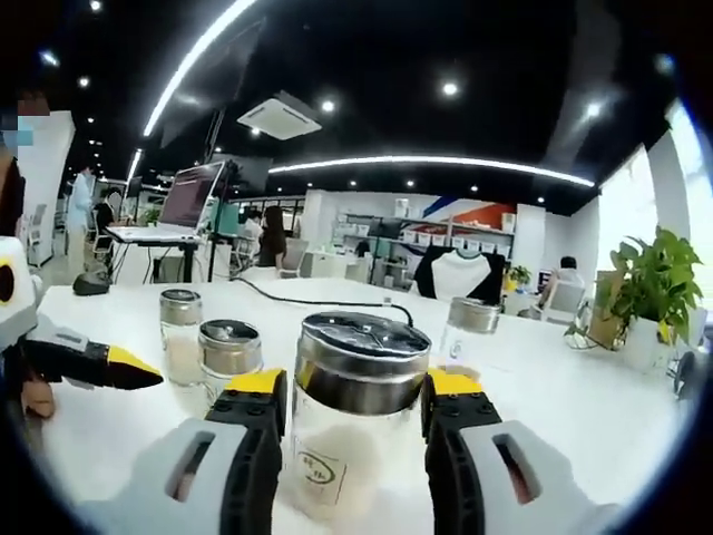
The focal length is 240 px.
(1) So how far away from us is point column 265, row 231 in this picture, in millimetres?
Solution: 2251 millimetres
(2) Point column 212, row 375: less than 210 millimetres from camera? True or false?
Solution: True
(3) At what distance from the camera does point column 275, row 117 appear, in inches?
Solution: 102.0 inches
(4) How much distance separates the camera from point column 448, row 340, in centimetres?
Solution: 21.7 centimetres
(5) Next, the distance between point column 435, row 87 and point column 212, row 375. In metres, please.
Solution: 3.111 metres
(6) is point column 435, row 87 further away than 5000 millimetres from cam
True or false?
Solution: False
